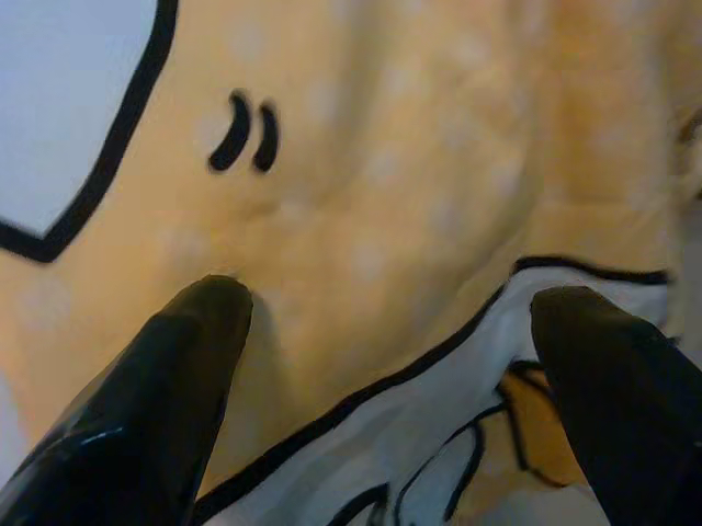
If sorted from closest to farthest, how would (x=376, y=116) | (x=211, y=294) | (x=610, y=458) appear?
(x=610, y=458) < (x=211, y=294) < (x=376, y=116)

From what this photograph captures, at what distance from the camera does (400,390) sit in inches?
5.33

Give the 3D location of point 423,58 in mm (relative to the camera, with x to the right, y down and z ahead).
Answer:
(19, -57, 121)

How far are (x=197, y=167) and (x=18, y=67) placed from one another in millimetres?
45

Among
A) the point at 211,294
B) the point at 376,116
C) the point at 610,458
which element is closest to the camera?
the point at 610,458

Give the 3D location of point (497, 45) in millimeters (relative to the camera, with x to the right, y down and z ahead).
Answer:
(43, -66, 133)

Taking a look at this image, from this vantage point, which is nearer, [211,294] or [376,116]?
[211,294]

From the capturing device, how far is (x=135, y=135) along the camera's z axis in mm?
96

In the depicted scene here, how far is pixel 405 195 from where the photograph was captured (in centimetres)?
11.6

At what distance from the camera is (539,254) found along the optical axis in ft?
0.552

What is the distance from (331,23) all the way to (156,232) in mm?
67

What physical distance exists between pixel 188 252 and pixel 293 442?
0.055m

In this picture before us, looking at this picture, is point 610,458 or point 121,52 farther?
point 121,52

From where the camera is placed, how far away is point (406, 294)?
0.385 feet

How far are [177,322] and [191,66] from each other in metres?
0.060

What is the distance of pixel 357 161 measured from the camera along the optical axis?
0.363ft

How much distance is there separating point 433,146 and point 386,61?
0.084 ft

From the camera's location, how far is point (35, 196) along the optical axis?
9.1cm

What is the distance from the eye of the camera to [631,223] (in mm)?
166

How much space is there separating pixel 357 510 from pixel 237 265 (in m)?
0.087

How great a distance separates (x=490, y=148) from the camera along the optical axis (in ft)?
0.428

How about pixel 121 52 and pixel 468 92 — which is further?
pixel 468 92

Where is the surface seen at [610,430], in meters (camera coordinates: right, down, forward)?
(0.042, 0.027, 0.072)
